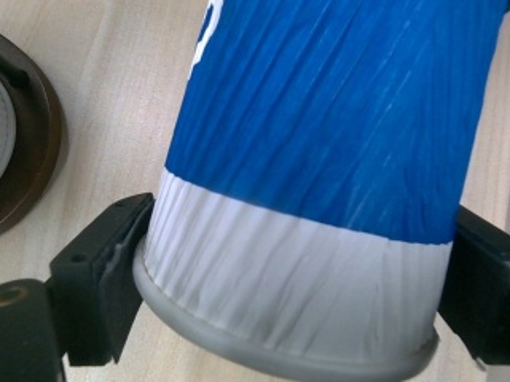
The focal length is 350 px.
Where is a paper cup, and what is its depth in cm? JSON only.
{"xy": [292, 253], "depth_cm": 5.8}
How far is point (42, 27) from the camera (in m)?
0.169
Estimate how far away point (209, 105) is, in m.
0.061
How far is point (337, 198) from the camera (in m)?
0.057
